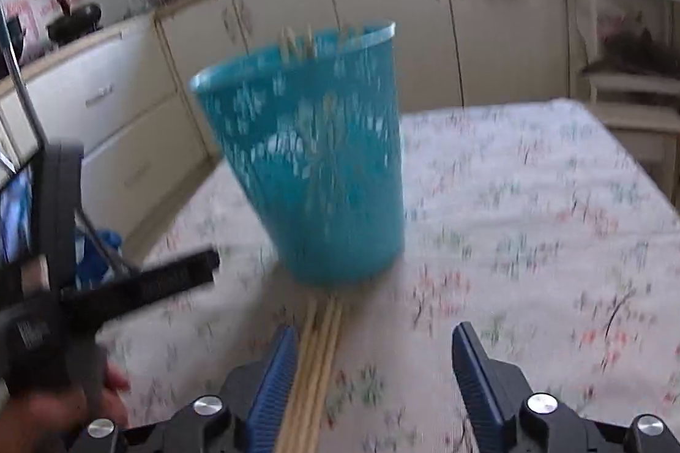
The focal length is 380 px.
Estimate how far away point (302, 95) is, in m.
0.174
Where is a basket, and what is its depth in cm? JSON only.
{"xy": [306, 130], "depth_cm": 18.7}
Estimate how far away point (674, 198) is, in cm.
78.9
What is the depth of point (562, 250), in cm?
24.9
